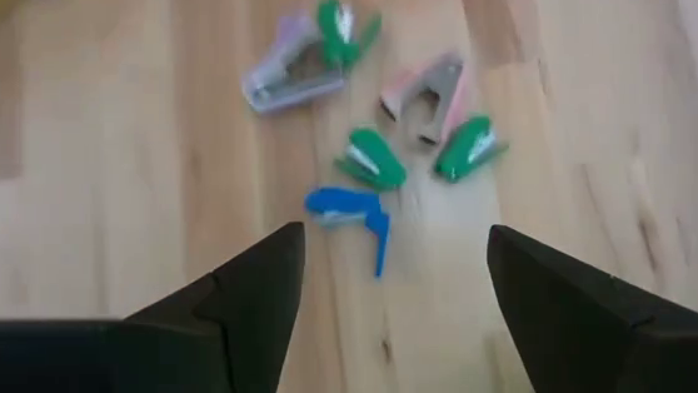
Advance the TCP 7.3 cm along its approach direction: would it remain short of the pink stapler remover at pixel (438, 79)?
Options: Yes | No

Yes

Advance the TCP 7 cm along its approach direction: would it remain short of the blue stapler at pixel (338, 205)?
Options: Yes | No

Yes

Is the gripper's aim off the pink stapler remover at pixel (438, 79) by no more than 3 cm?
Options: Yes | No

No

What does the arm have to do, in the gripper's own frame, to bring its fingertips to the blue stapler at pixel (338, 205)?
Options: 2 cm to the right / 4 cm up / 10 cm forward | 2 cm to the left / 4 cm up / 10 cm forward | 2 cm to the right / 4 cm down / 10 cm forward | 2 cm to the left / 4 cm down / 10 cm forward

2 cm to the left / 4 cm down / 10 cm forward

